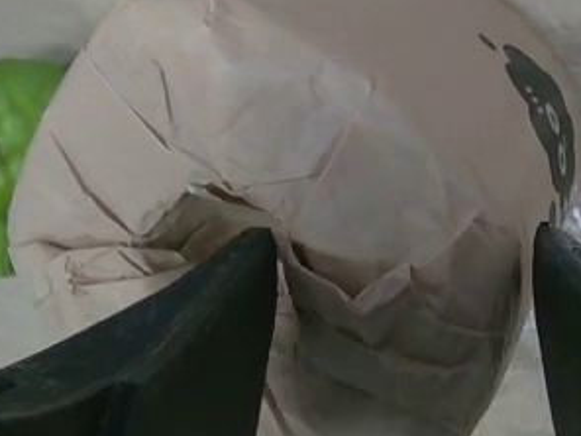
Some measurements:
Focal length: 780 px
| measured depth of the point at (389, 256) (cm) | 13.9 |
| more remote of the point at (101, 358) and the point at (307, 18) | point at (307, 18) |
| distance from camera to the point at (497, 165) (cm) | 14.8 |
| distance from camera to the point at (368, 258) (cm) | 14.0 |
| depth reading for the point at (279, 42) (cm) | 14.1 |
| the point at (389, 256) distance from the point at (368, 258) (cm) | 0.4 |
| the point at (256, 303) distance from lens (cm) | 13.2 |
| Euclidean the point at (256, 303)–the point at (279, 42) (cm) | 4.7 |
